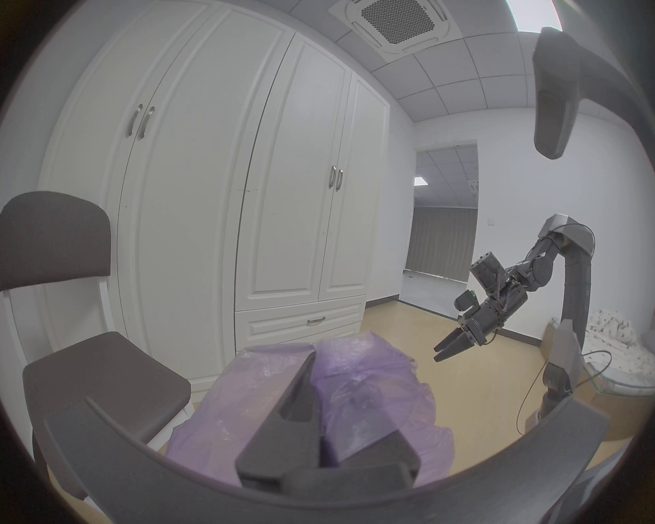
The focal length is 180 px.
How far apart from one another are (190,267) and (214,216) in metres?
0.186

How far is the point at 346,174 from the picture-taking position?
828 mm

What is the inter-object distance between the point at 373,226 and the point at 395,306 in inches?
65.95

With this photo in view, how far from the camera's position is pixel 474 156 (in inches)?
97.92

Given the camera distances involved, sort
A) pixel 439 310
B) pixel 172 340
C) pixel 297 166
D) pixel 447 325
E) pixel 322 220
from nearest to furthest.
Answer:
pixel 172 340
pixel 297 166
pixel 322 220
pixel 447 325
pixel 439 310

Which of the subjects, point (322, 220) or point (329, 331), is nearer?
point (322, 220)

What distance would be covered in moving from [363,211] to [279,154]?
0.541 meters

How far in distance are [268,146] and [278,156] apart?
0.169ft

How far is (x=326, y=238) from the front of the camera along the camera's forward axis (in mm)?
829

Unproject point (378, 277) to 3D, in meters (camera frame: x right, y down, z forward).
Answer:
(0.648, 0.189, 2.203)

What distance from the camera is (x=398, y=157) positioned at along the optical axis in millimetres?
2070

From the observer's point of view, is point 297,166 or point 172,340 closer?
point 172,340

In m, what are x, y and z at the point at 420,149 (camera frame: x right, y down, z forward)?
(1.462, -1.781, 2.283)

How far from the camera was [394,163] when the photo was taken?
202.6 cm

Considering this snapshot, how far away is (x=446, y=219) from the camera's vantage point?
15.487ft

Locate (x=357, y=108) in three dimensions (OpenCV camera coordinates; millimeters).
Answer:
(165, -855, 781)

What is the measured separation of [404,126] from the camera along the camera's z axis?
2.068m

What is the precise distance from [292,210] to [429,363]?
134.1 centimetres

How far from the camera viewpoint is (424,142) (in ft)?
7.086

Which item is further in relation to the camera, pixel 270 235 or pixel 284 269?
pixel 284 269

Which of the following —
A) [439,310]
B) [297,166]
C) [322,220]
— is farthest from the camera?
[439,310]

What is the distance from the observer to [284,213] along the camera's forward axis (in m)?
0.667

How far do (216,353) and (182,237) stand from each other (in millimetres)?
453
